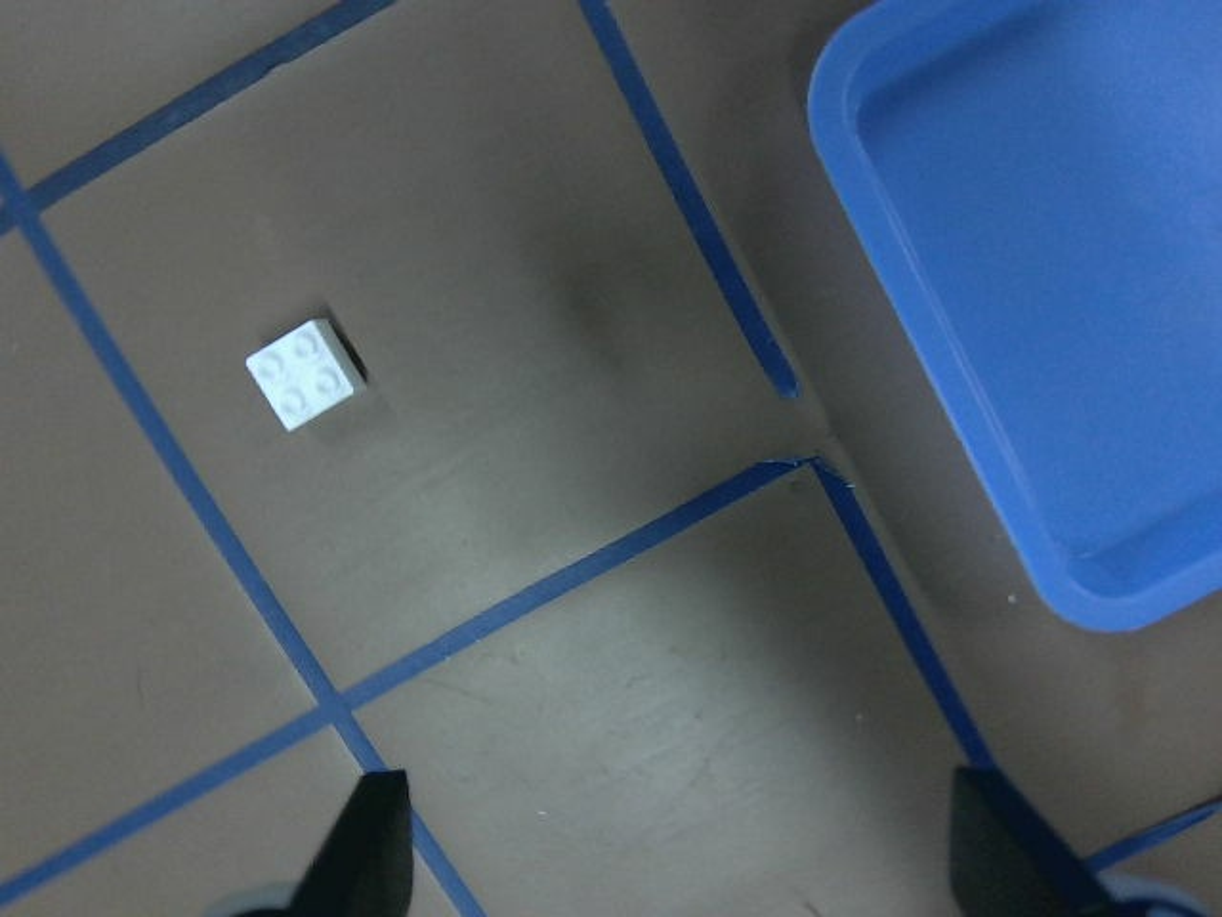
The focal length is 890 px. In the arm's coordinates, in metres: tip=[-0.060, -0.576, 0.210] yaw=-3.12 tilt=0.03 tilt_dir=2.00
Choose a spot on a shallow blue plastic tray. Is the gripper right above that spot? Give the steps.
Shallow blue plastic tray: pixel (1020, 151)
Where the gripper would land: (643, 525)
Offset right in the picture: about 0.154 m
Offset up in the picture: about 0.149 m
Picture right, in the arm's axes = (cos(yaw), sin(yaw)) = (cos(-3.12), sin(-3.12)) = (-1.000, -0.022)
Picture up, in the arm's axes = (-sin(yaw), cos(yaw)) = (0.022, -1.000)
Move = offset right * picture right + offset up * picture up = 0.154 * (-1.000, -0.022) + 0.149 * (0.022, -1.000) = (-0.151, -0.152) m
Target = tip + move = (-0.060, -0.576) + (-0.151, -0.152) = (-0.211, -0.728) m
Distance to move = sqrt((-0.151)^2 + (-0.152)^2) = 0.214 m
Lined up (within 0.02 m)? 0.214 >= 0.02, so no
